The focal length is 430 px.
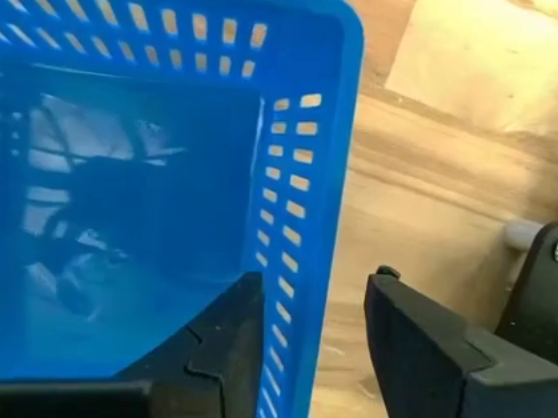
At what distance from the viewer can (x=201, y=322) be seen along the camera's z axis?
0.246 feet

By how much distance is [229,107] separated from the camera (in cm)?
14.6

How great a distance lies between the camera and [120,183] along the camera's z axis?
0.15 metres

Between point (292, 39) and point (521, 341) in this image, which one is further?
point (521, 341)

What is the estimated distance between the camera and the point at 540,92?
16.7cm

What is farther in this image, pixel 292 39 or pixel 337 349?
pixel 337 349

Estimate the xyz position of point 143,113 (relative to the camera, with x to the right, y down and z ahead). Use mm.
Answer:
(-45, -32, 143)

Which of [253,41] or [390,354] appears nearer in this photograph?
[390,354]

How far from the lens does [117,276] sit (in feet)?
0.50

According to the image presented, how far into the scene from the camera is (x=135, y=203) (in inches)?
5.87

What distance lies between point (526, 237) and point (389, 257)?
0.173 feet

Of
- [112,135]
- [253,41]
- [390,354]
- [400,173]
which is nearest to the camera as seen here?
[390,354]

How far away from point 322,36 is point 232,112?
0.06 metres

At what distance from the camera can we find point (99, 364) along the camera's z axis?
15.8 cm

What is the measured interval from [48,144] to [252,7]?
3.55 inches

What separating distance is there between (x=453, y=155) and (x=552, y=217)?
0.05 m

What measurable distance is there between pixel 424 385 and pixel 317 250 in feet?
0.12

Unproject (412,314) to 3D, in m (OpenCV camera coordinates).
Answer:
(0.025, 0.020, 0.080)

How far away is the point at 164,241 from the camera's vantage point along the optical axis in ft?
0.50

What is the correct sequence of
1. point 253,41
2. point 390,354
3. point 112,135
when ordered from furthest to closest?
point 112,135 > point 253,41 > point 390,354

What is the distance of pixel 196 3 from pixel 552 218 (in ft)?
0.53

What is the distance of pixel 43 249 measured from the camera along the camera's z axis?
0.15 meters

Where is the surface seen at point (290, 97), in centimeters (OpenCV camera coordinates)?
(0.4, -3.3, 12.9)
